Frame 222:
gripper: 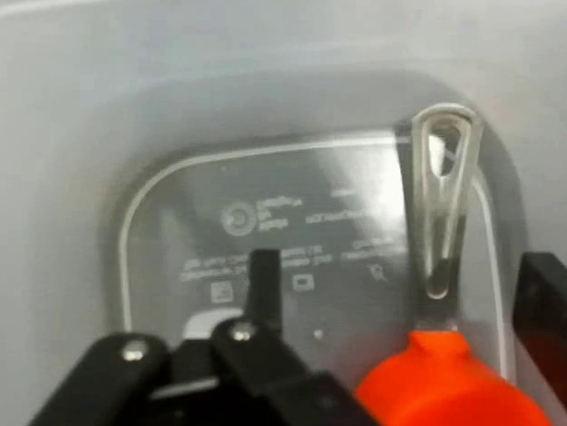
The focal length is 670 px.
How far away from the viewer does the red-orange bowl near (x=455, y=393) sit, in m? 0.167 m
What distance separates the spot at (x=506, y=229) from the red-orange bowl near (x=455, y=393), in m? 0.057 m
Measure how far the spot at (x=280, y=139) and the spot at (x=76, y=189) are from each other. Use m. 0.061 m
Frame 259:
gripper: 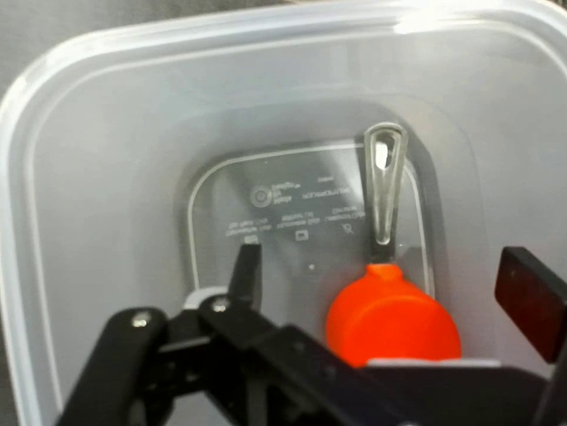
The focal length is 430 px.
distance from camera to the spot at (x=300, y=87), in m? 0.202 m
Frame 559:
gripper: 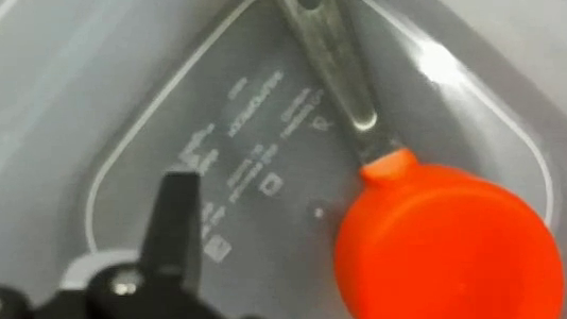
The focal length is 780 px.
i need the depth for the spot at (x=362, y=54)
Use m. 0.218 m
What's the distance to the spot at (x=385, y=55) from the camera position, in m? 0.223 m
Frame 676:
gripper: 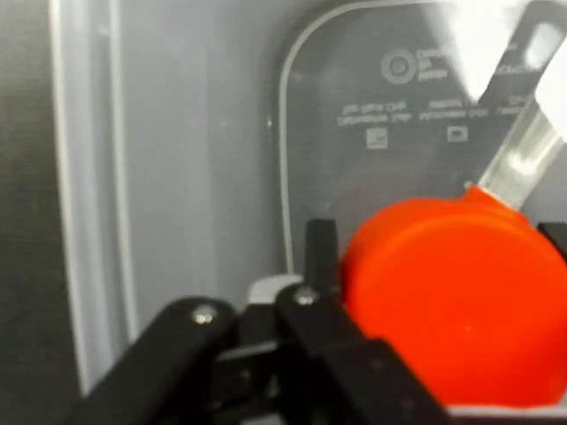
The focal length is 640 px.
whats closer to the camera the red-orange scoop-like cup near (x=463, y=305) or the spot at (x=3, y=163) the red-orange scoop-like cup near (x=463, y=305)
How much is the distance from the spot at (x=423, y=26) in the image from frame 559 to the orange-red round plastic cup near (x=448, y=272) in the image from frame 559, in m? 0.074 m
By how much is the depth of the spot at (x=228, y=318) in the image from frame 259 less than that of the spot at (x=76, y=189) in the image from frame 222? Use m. 0.085 m
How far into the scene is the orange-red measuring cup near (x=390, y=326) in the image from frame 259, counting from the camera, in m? 0.182 m
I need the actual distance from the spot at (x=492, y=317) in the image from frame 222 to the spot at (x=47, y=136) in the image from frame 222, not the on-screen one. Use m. 0.139 m
